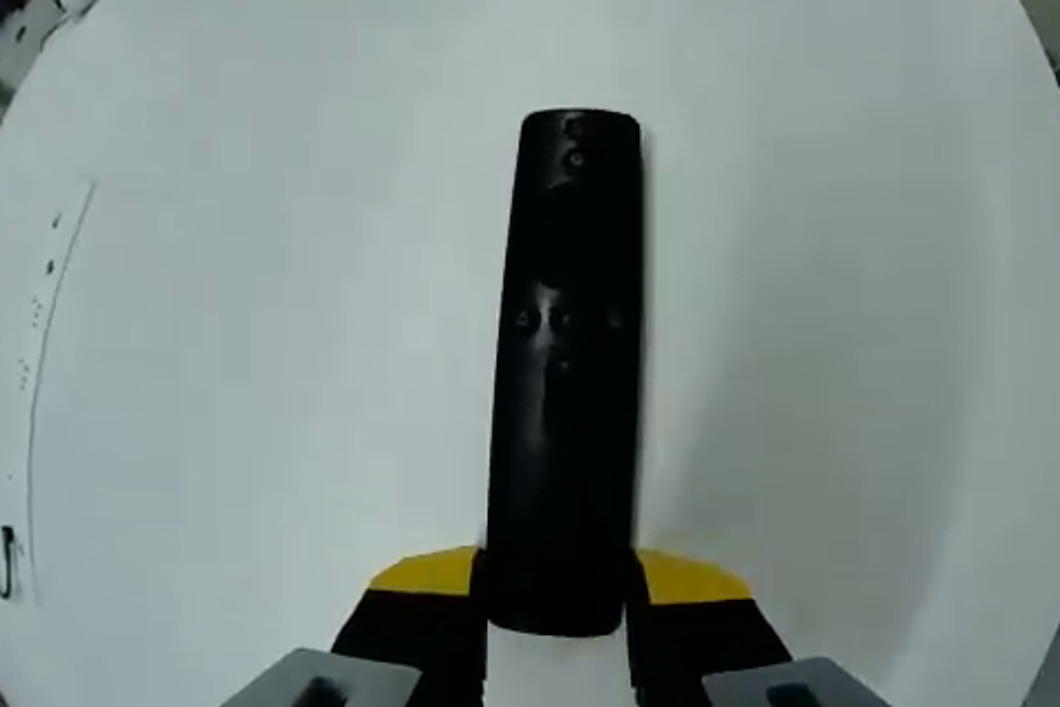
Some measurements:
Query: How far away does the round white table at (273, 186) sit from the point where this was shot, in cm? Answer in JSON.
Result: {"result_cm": 15.4}
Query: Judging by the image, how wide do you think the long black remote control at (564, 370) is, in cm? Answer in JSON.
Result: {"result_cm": 3.6}
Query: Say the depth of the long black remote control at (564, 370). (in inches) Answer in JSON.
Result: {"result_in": 4.4}
